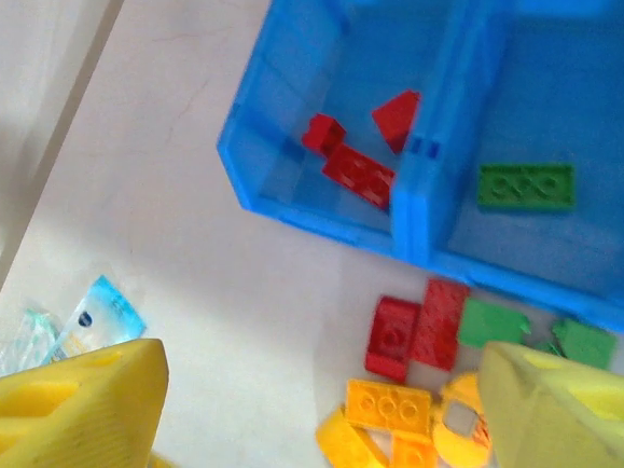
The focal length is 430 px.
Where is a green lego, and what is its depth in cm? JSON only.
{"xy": [510, 187], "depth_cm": 31.4}
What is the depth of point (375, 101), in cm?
39.4
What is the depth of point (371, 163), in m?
0.359
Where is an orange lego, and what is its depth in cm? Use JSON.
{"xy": [388, 408], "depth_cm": 31.6}
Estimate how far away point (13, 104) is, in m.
0.548
